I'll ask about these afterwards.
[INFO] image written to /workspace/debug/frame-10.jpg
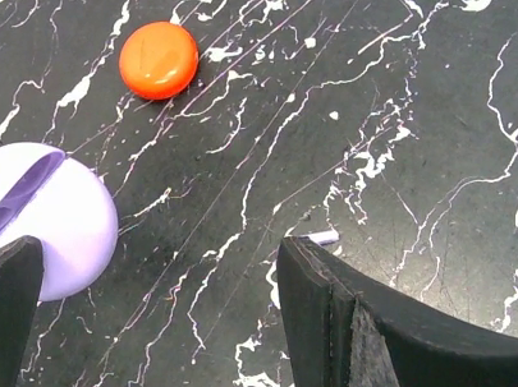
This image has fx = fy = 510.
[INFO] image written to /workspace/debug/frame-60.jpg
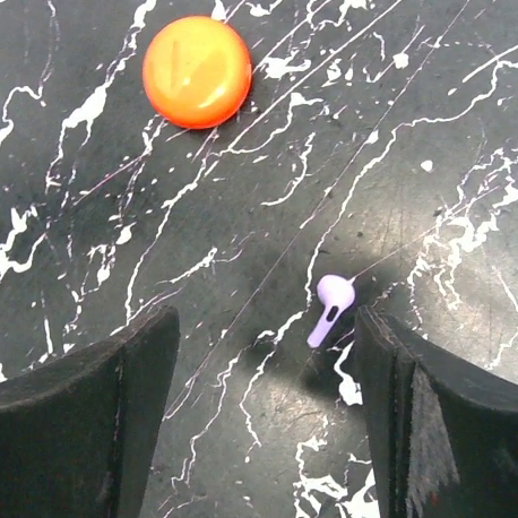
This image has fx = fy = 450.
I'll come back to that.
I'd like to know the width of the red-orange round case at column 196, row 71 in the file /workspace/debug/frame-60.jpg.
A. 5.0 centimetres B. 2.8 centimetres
A
